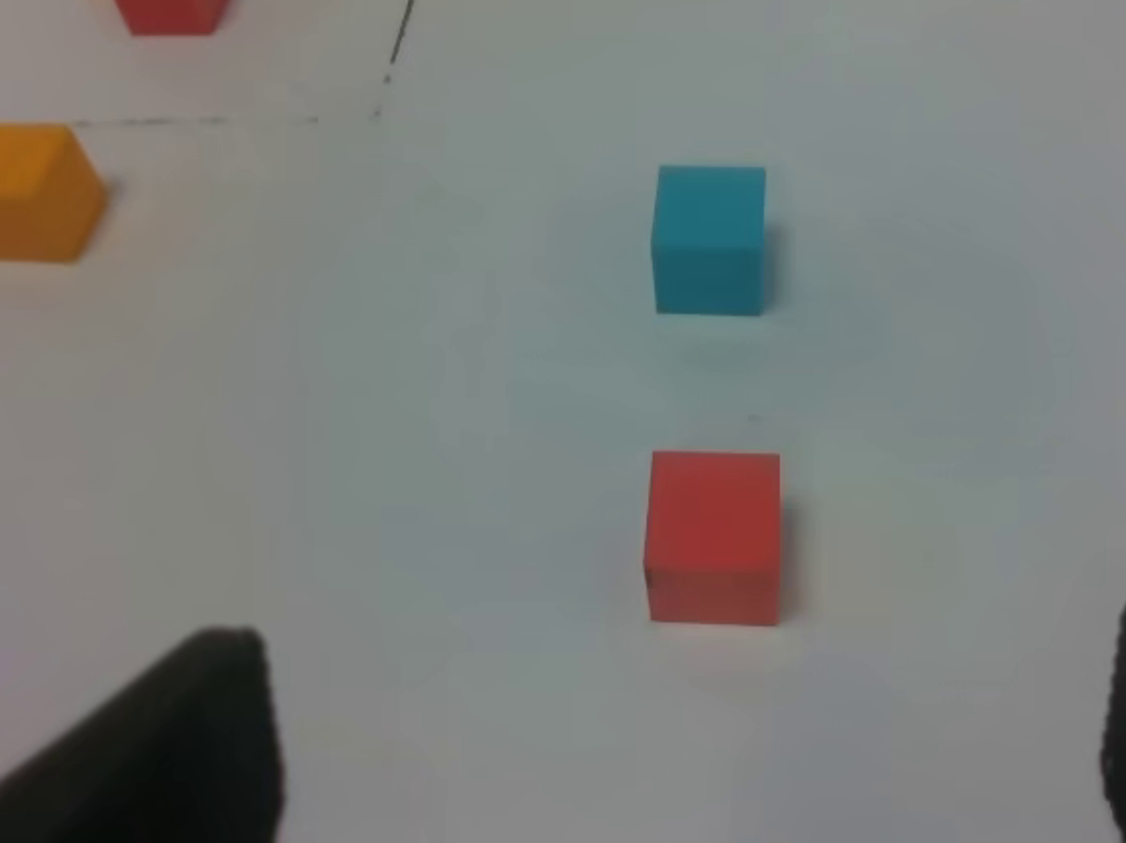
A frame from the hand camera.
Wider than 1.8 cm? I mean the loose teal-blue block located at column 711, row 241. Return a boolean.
true
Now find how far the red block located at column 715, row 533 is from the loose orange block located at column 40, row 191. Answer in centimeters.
30.4 cm
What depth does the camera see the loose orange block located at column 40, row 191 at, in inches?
18.6 in
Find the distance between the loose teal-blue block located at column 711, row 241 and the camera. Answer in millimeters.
429 mm
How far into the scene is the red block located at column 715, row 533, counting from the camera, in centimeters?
35.7 cm
